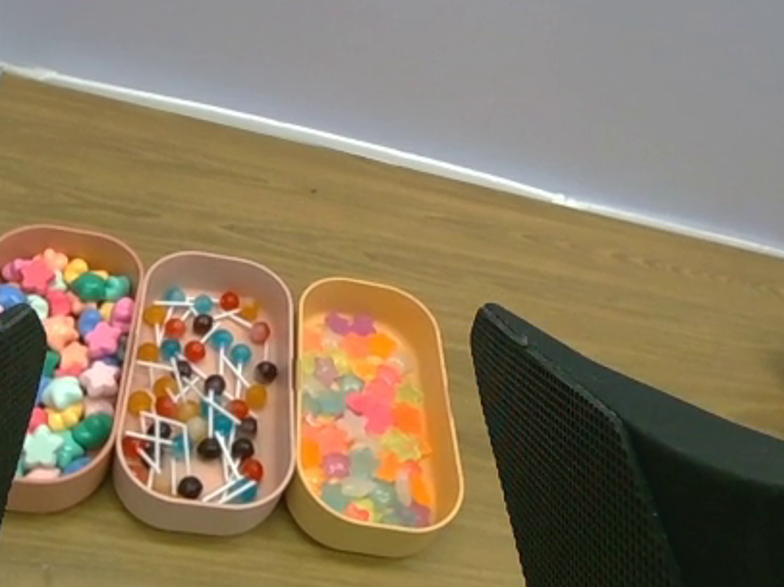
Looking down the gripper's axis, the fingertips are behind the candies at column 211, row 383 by 15.4 centimeters.
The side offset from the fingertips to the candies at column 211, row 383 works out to 4.1 centimeters to the left.
